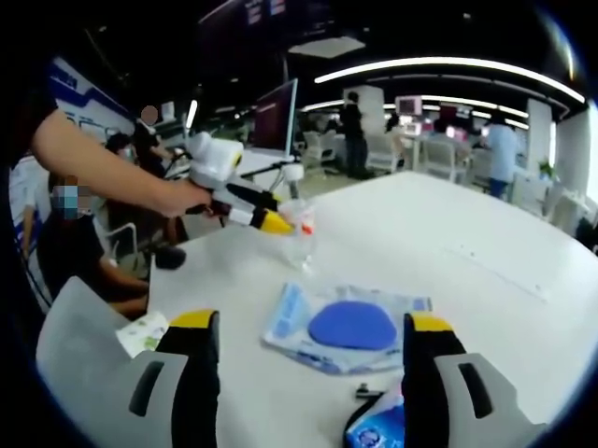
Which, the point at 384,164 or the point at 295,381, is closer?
the point at 295,381

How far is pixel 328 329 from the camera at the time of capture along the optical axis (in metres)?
0.223

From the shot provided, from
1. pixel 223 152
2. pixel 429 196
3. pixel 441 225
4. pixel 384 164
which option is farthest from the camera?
pixel 384 164

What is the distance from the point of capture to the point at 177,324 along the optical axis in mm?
77

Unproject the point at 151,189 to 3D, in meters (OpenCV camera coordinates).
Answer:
(-0.239, -0.058, 0.230)

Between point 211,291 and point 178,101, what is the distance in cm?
489.5

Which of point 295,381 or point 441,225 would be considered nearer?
point 295,381

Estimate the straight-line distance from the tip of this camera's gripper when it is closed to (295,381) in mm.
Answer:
127

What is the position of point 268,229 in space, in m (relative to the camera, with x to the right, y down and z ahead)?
(-0.058, 0.003, 0.292)

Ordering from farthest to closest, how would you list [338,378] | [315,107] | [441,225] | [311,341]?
[315,107] > [441,225] > [311,341] > [338,378]

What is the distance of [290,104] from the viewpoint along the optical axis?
1.573 ft

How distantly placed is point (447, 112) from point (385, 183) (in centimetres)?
283.2

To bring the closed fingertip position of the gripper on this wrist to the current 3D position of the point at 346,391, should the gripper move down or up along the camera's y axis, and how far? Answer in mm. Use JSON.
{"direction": "down", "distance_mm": 121}

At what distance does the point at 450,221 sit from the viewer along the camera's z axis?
445 mm

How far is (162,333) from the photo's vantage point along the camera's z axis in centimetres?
17.8

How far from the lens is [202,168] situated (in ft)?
0.793

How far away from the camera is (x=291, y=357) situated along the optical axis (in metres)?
0.198

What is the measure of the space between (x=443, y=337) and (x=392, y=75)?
5.738 m

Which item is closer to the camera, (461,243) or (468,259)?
(468,259)

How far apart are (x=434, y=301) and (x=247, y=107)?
5.538 metres

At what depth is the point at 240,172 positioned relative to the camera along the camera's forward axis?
0.496m

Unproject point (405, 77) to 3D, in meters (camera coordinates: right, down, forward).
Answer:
(2.487, -3.835, 3.493)

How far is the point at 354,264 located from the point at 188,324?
1.002 ft

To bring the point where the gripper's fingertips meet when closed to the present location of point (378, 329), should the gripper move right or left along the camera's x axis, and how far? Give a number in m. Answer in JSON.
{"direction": "right", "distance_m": 0.077}

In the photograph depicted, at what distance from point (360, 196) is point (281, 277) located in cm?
43.0

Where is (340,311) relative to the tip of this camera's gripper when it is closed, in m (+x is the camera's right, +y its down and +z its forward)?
(0.033, 0.058, 0.118)

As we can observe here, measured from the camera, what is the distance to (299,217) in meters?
0.304
